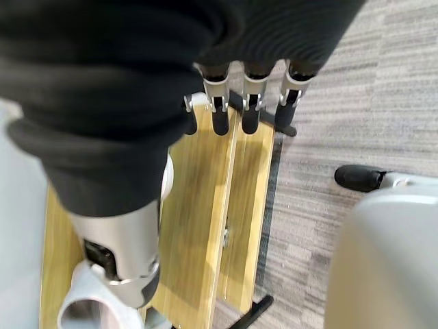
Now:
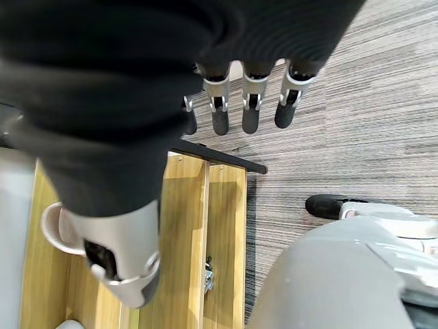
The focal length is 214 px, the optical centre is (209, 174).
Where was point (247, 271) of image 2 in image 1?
[262, 234]
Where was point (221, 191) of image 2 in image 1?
[244, 151]
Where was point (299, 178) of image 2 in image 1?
[332, 144]
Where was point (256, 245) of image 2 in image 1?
[274, 210]
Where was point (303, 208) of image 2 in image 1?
[331, 177]
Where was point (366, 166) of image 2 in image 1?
[413, 137]
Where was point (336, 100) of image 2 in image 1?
[391, 56]
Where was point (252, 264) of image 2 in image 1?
[267, 228]
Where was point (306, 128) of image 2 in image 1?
[350, 87]
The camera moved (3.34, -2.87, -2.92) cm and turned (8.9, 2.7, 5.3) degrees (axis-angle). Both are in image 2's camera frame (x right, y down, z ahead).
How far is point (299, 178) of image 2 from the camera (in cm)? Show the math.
In image 1: (332, 144)
Lens distortion: small
Without the rotation = (332, 144) rotated by (-8.9, -2.7, -5.3) degrees = (316, 167)
Disparity in x = 316 - 299 = 17 px
Pixels from centre = 316 - 209 = 107 px
Depth = (focal length * move right - pixels from centre * move ahead) / disparity = (214 * 3.34 - 107 * (-2.92)) / 17 = (714.76 - (-312.44)) / 17 = 1027.2 / 17 = 60.4 cm
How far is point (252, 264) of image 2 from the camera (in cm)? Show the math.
In image 1: (267, 228)
Lens distortion: small
Without the rotation = (267, 228) rotated by (-8.9, -2.7, -5.3) degrees = (265, 259)
Disparity in x = 265 - 252 = 13 px
Pixels from centre = 265 - 209 = 56 px
Depth = (focal length * move right - pixels from centre * move ahead) / disparity = (214 * 3.34 - 56 * (-2.92)) / 13 = (714.76 - (-163.52)) / 13 = 878.28 / 13 = 67.6 cm
